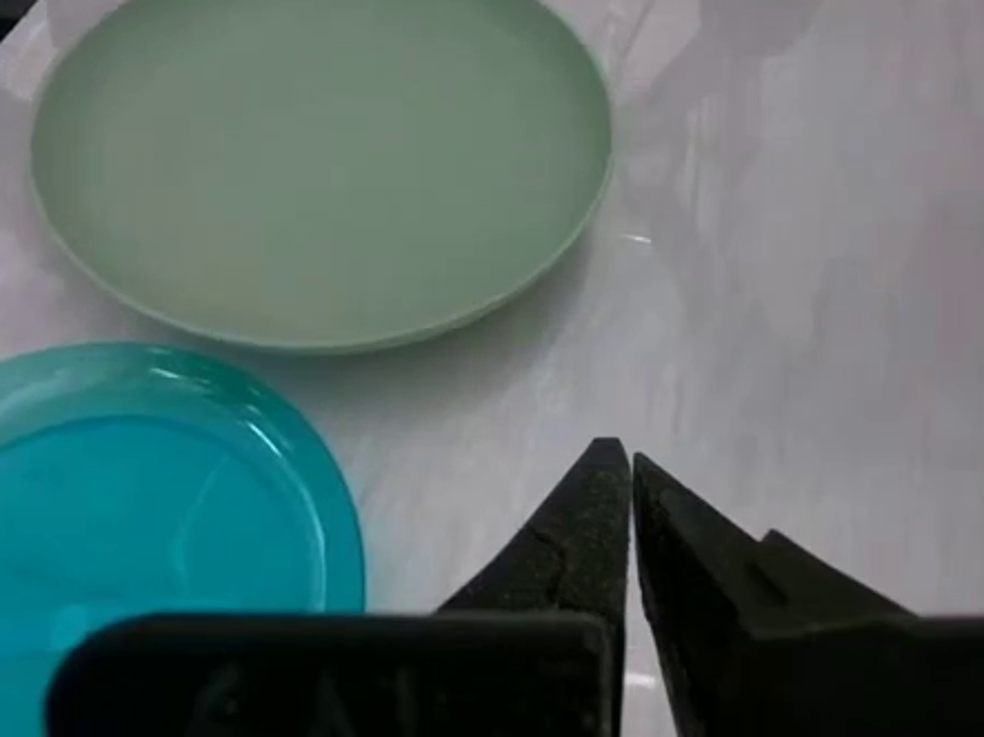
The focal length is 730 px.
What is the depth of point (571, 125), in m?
0.264
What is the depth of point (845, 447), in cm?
22.9
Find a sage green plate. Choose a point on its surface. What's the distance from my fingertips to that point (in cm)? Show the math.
Where the fingertips would meet: pixel (620, 464), depth ≈ 10.9 cm
Sage green plate: pixel (325, 134), depth ≈ 27.8 cm
Ahead = object depth - fingertip depth = 27.8 - 10.9 = 16.9 cm
Right of the fingertips ≈ -9.7 cm
Down from the fingertips ≈ -9.8 cm
Straight-line distance = sqrt(ahead^2 + right^2 + down^2) = sqrt(16.9^2 + (-9.7)^2 + (-9.8)^2) = 21.8 cm
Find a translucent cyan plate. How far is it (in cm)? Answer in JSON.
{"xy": [103, 485], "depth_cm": 20.3}
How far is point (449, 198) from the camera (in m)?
0.262
